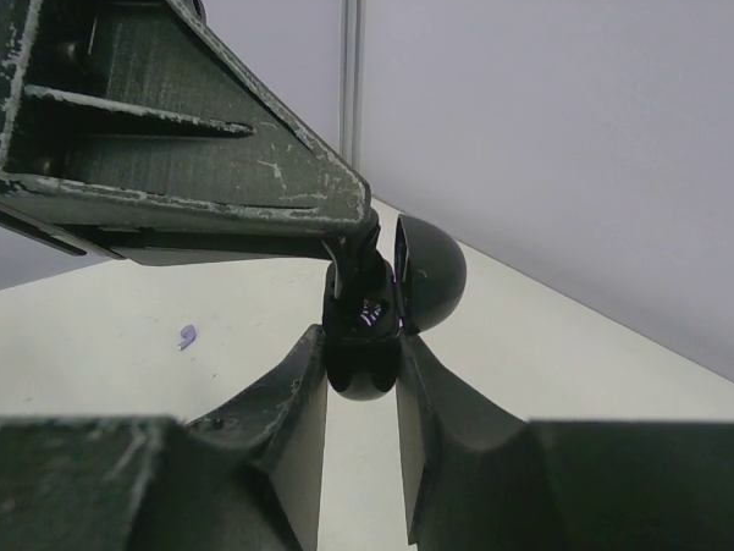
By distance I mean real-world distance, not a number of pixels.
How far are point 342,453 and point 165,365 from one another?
0.679ft

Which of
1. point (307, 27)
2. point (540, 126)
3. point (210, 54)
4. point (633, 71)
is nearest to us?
point (210, 54)

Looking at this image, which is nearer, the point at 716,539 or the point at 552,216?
the point at 716,539

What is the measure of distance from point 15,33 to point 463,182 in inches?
26.71

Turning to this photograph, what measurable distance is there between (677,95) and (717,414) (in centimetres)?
32.4

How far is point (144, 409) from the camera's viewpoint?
0.43 meters

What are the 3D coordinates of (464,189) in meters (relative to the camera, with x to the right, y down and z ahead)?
(0.152, -0.133, 0.739)

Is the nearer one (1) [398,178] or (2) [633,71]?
(2) [633,71]

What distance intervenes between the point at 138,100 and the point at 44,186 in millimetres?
30

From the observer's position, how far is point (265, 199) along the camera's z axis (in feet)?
0.36

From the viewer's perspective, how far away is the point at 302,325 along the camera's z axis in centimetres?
54.5

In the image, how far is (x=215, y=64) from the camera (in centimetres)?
11.7

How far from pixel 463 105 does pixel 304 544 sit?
0.69 m

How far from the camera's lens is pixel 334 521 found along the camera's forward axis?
13.73 inches

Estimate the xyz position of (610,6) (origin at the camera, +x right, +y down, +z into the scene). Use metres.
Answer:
(0.261, -0.289, 0.508)

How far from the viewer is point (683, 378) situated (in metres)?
0.50

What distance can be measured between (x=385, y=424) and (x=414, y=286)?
340mm

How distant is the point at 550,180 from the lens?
623 mm

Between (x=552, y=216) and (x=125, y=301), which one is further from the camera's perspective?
(x=552, y=216)

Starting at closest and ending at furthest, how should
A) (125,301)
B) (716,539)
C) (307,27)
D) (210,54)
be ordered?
1. (716,539)
2. (210,54)
3. (125,301)
4. (307,27)

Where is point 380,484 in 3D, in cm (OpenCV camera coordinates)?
(1.1, 16.7, 37.6)

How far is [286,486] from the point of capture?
67 mm

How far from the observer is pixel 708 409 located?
46.5 cm
